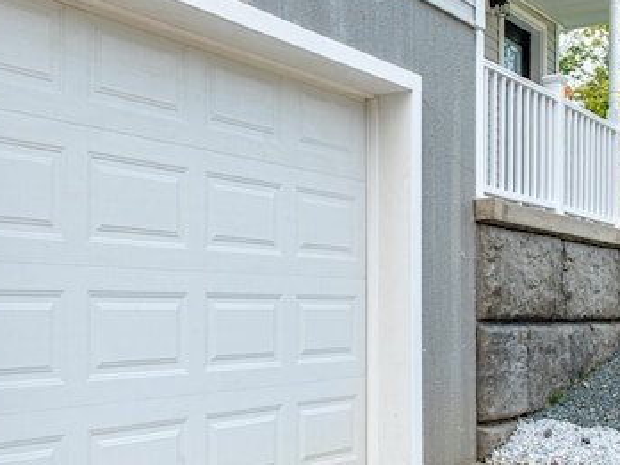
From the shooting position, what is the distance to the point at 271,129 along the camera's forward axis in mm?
4140

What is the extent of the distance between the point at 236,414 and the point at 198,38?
5.22 ft

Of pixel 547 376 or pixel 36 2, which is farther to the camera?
pixel 547 376

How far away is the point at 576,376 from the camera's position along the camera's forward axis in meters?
6.24

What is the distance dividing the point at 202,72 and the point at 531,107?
300 cm

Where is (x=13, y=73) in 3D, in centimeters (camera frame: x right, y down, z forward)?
(-99, -53, 305)

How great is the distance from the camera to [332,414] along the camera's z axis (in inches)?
175

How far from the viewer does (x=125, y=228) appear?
341cm

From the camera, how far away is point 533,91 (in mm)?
6062

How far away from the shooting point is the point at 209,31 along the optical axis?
11.9 feet

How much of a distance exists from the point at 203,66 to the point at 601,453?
3.12m

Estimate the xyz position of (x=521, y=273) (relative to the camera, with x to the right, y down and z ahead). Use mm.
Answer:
(1326, 257, 5597)

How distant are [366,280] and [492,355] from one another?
1.06 metres

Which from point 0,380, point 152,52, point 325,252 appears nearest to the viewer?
point 0,380

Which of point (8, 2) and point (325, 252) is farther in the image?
point (325, 252)

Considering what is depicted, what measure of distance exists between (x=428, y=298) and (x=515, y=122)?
5.61 ft

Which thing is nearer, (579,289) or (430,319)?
(430,319)

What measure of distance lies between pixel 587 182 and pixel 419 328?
9.02 ft

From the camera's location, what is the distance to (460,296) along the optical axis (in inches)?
198

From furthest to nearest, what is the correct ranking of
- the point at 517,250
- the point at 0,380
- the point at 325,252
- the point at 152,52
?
the point at 517,250 → the point at 325,252 → the point at 152,52 → the point at 0,380

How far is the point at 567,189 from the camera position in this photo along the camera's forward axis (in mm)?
6430

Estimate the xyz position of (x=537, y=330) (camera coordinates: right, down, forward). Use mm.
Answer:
(1472, 634, 5773)

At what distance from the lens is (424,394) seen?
184 inches
